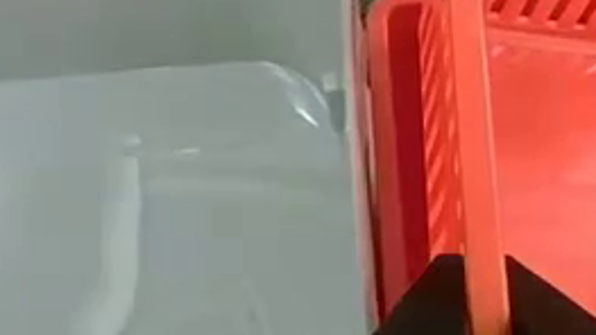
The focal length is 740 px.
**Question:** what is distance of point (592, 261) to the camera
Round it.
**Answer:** The camera is separated from point (592, 261) by 0.19 meters.

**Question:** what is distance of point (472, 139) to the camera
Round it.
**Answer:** The camera is separated from point (472, 139) by 0.11 meters.

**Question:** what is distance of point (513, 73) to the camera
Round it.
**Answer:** The camera is separated from point (513, 73) by 0.20 meters.

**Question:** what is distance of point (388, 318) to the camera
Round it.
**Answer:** The camera is separated from point (388, 318) by 0.08 meters.

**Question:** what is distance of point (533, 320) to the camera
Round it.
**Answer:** The camera is separated from point (533, 320) by 0.08 meters.

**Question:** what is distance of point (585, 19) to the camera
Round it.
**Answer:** The camera is separated from point (585, 19) by 0.20 meters.

